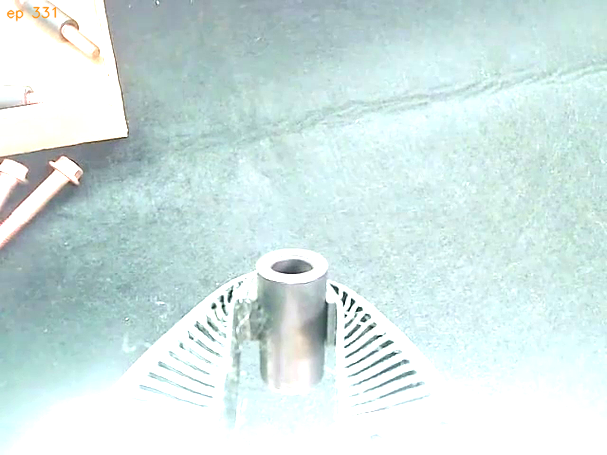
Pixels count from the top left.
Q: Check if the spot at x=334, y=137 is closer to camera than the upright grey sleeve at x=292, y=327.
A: nope
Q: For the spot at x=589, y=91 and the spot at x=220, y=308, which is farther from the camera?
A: the spot at x=589, y=91
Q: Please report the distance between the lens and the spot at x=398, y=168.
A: 336 mm
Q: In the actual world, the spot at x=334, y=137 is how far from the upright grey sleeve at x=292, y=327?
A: 244 mm
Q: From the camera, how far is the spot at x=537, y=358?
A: 289 mm
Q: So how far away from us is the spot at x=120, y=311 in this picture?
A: 267 mm
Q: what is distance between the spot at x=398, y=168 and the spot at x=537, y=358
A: 163 mm
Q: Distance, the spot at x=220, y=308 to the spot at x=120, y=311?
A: 180 mm
